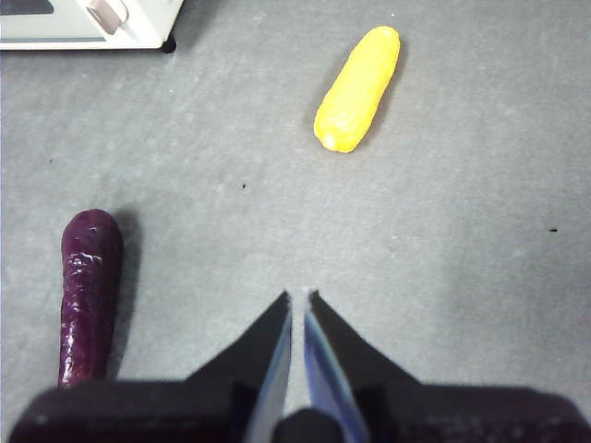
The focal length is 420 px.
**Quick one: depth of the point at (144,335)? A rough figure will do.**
around 13 inches

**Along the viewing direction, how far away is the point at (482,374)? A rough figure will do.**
around 11 inches

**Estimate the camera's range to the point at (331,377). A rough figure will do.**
around 3 inches

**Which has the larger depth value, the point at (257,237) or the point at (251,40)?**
the point at (251,40)

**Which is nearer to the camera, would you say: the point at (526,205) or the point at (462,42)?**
the point at (526,205)

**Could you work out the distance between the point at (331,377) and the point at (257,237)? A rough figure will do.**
around 10 inches

